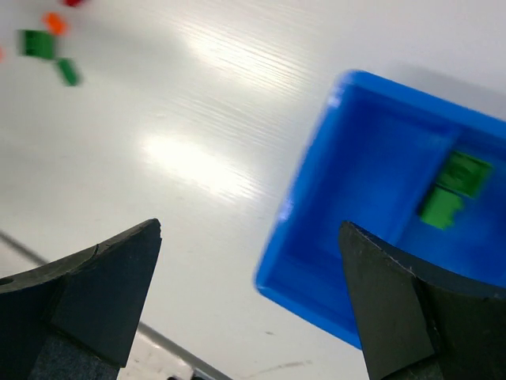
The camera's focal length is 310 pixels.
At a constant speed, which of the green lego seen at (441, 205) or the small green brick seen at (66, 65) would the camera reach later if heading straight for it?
the small green brick
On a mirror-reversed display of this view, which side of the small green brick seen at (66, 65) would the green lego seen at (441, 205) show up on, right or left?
left
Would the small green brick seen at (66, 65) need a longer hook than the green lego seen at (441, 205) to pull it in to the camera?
yes
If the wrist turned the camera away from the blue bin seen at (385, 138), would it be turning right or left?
left
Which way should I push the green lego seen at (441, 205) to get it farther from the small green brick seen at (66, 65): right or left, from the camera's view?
right
